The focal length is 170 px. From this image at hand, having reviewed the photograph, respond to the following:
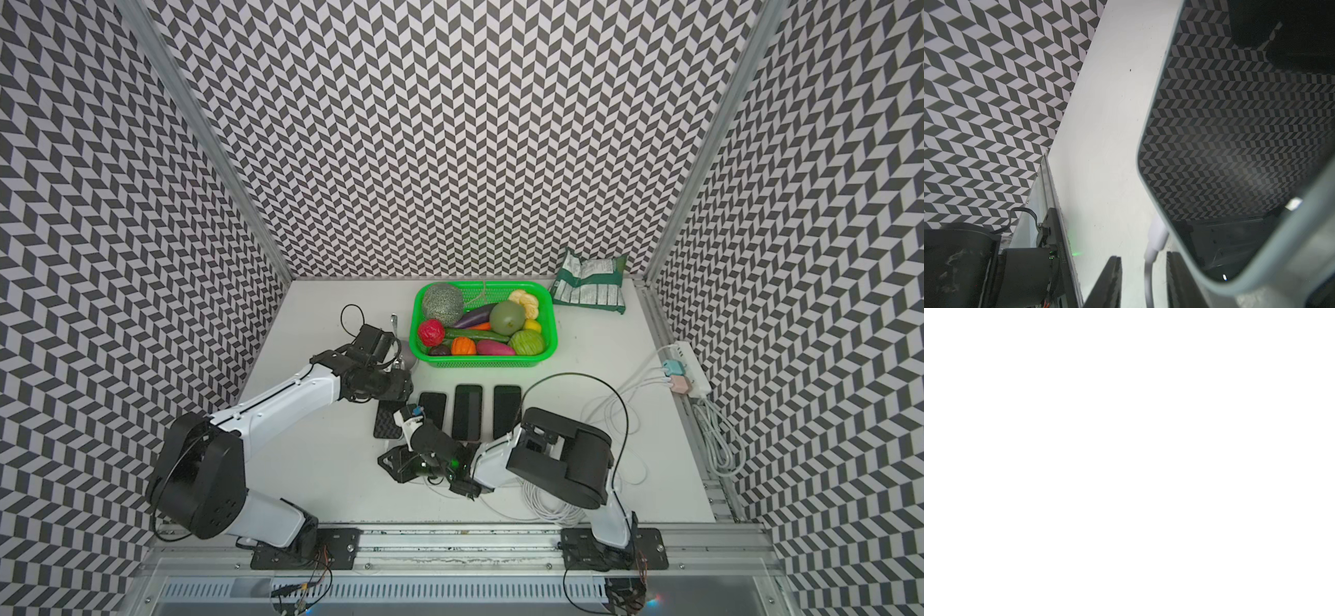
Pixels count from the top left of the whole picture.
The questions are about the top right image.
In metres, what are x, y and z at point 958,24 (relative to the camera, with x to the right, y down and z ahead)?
(-0.281, -0.198, 0.283)

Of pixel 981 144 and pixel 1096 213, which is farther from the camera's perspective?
pixel 981 144

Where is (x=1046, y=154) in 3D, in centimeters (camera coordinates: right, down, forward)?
(-20.7, 0.1, 43.0)

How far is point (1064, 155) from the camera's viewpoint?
33.1 cm

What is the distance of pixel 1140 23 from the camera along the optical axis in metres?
0.233

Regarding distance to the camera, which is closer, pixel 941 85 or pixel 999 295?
pixel 999 295

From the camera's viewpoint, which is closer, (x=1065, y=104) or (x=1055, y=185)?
(x=1055, y=185)

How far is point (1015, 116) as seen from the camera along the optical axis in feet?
1.232

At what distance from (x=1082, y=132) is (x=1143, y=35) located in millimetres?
159

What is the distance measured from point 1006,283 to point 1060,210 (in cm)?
11.4

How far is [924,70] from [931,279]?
333mm

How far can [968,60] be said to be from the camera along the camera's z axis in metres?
0.305

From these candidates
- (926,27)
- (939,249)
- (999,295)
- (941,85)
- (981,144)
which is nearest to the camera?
(939,249)

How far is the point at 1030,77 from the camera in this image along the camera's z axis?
36.0 cm

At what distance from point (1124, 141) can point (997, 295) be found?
18.7cm

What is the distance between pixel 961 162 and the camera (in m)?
0.364

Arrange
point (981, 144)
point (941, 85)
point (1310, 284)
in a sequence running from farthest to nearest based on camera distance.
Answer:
point (981, 144) → point (941, 85) → point (1310, 284)

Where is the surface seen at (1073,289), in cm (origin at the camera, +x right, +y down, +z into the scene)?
(-5.9, 13.4, 17.9)

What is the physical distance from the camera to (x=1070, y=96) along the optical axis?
411 millimetres

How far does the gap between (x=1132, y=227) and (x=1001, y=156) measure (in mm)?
392

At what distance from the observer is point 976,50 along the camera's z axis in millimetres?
305

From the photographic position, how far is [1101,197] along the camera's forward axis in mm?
203
